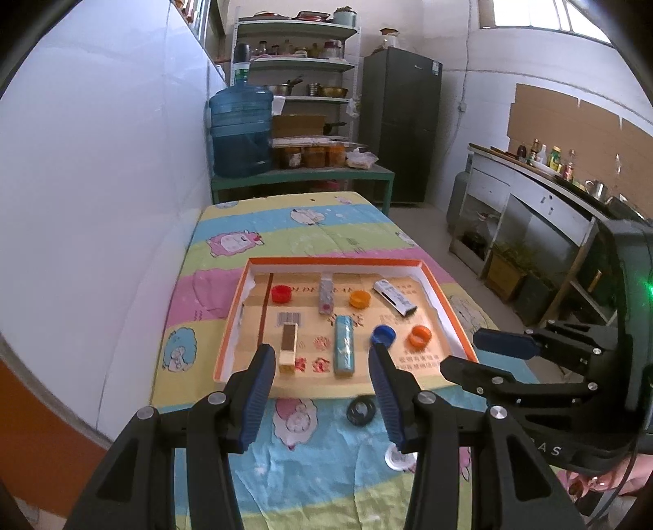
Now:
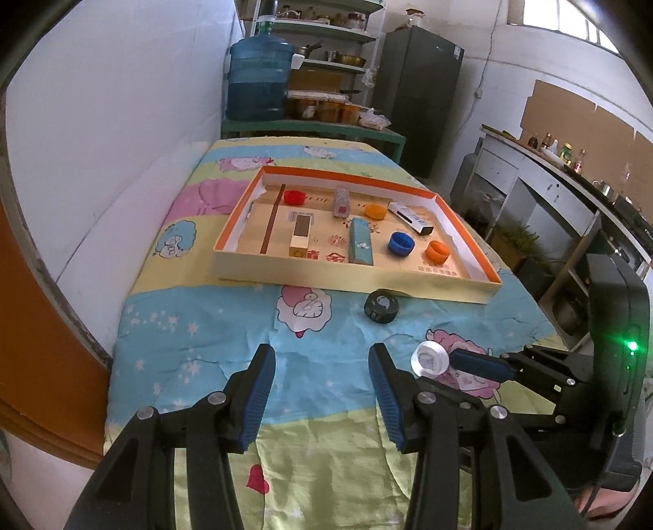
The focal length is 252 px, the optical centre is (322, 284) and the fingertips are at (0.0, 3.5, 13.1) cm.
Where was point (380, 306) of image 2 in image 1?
[359, 414]
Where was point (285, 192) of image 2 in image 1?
[273, 287]
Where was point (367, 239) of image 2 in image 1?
[349, 342]
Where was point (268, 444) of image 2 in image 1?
[275, 524]
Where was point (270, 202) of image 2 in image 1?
[259, 303]
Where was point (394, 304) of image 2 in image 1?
[371, 409]
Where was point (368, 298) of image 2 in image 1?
[349, 405]
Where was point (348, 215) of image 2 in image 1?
[333, 309]
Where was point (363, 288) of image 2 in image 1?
[345, 394]
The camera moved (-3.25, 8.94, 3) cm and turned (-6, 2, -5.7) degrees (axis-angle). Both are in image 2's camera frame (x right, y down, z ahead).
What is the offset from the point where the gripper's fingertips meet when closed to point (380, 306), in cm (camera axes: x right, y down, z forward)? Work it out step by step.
Match in image 1: (359, 414)
Lens distortion: too large to triangulate
Depth by eye ≈ 20.9 cm
Right of the camera = (x - centre x) · depth / focal length = (380 - 322) · 20.9 / 252 = 4.8 cm
Down from the camera = (y - centre y) · depth / focal length = (306 - 284) · 20.9 / 252 = 1.8 cm
Offset = (right, down, depth) - fingertips = (4.8, 1.8, 20.9) - (0.0, 3.5, 13.1) = (4.8, -1.7, 7.8) cm
Would the fingertips close on that exact spot? no
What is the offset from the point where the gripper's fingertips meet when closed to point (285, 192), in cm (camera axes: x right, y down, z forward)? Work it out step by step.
Match in image 1: (273, 287)
Lens distortion: too large to triangulate
Depth by eye ≈ 32.8 cm
Right of the camera ≈ -5.1 cm
Down from the camera ≈ -12.8 cm
Offset = (right, down, depth) - fingertips = (-5.1, -12.8, 32.8) - (0.0, 3.5, 13.1) = (-5.1, -16.3, 19.7) cm
Would the fingertips close on that exact spot? no
